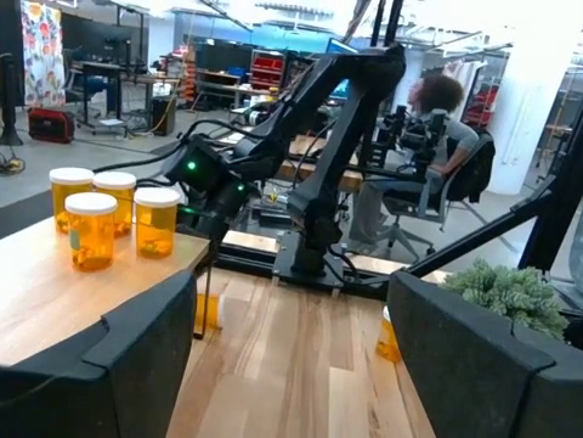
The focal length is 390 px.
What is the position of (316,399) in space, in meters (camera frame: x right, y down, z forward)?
(0.029, 0.213, 0.464)

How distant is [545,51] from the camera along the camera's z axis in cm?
423.2

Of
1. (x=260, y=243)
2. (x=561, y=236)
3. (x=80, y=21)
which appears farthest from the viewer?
(x=80, y=21)

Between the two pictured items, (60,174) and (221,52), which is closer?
(60,174)

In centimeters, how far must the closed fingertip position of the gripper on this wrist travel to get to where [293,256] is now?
65.4

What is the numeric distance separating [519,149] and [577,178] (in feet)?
14.73

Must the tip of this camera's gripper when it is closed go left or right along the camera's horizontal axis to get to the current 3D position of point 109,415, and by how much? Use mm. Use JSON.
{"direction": "left", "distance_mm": 30}

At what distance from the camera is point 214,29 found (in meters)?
4.82

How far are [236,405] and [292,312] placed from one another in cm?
21.3

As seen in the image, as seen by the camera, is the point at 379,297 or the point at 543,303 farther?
the point at 379,297

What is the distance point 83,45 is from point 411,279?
587.8 cm

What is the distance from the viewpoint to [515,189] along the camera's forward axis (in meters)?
4.63

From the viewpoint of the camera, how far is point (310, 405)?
452 millimetres

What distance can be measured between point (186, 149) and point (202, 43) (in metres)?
4.93

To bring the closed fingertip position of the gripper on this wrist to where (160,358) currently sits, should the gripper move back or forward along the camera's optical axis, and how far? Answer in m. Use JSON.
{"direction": "back", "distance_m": 0.033}

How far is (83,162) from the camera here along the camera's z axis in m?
3.85

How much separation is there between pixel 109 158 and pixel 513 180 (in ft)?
14.78

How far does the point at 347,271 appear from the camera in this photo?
2.453ft

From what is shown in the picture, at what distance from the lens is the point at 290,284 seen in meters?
0.71

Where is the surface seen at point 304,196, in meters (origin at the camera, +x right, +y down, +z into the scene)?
(0.019, -0.036, 0.629)

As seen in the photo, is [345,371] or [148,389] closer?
[148,389]

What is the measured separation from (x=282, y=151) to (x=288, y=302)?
24.9cm

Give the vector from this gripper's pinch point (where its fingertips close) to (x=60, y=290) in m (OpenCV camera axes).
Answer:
(-0.206, 0.043, 0.221)

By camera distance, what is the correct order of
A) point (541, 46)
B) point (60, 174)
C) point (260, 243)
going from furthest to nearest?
1. point (541, 46)
2. point (260, 243)
3. point (60, 174)

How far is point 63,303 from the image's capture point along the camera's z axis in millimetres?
316

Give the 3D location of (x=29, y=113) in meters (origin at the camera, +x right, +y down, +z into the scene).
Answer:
(-2.947, -1.185, 4.210)

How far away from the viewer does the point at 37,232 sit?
16.37 inches
